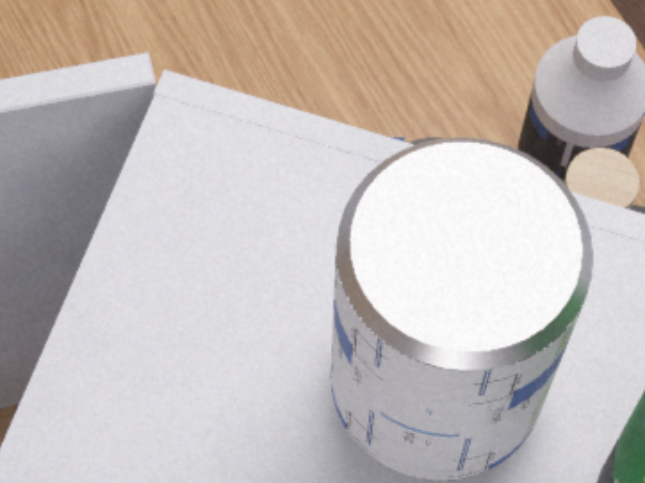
Give me the range from the camera to the can at (453, 303). 446 mm
Looking at this photo, what's the depth of the spot at pixel (626, 125)? 831 mm
distance from camera to the spot at pixel (350, 455)? 541 mm
What is the distance between the camera and the bottle at (587, 97)? 820 mm
Estimate how far from the lens the spot at pixel (638, 2) is. 1958 mm
How far are the bottle at (587, 97) and the can at (453, 303) from each other? 398 mm
is the spot at pixel (624, 106) more distant from the lens than the spot at pixel (610, 220)
Write 1 for yes and 0 for no. 1
Please give distance of the spot at pixel (624, 106) from the spot at pixel (638, 2). 1176 mm
